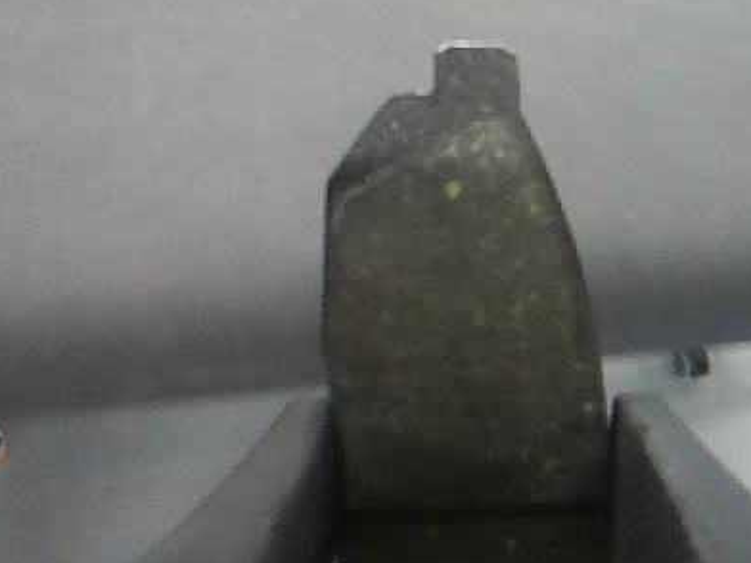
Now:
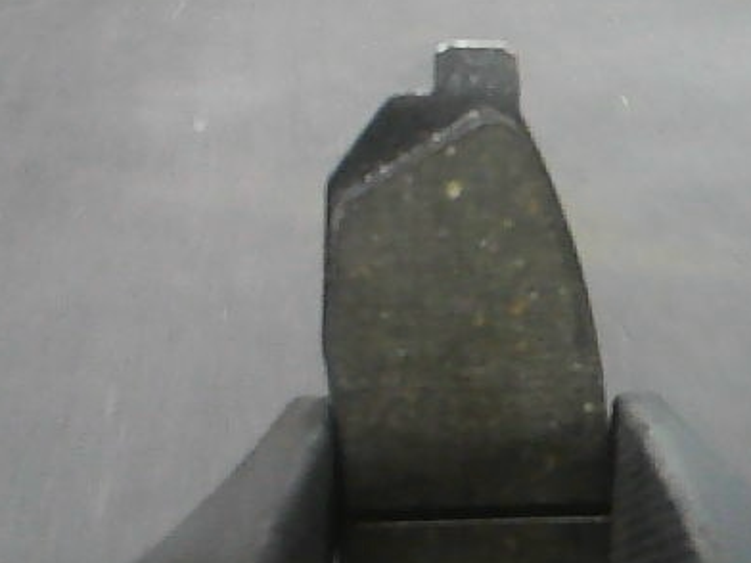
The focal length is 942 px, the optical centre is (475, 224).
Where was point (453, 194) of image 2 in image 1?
moved
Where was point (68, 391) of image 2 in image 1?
[112, 66]
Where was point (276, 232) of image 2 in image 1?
[248, 0]
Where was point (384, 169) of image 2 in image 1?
moved
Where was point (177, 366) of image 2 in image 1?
[182, 58]
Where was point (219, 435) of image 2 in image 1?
[210, 87]
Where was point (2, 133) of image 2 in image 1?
out of view
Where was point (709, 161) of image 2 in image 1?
out of view
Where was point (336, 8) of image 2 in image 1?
out of view
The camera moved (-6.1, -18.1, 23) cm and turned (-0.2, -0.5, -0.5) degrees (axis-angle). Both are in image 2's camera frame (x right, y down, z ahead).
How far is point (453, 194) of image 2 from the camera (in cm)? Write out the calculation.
Same point in image 1: it moved, so can't triangulate
Depth ~ 12.0 cm
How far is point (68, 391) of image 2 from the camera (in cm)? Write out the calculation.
Same point in image 1: (112, 66)
Lens distortion: small
Corrected for the turn = (112, 66) rotated by (0.2, 0.5, 0.5) degrees = (123, 60)
Shift in y = 60 - 391 = -331 px
Pixels from centre = 60 - 224 = -164 px
Depth = (focal length * move down - pixels from centre * move ahead) / shift = (942 * (-18.1) - (-164) * 23) / (-331) = (-17050.2 - (-3772)) / (-331) = -13278.2 / (-331) = 40.1 cm
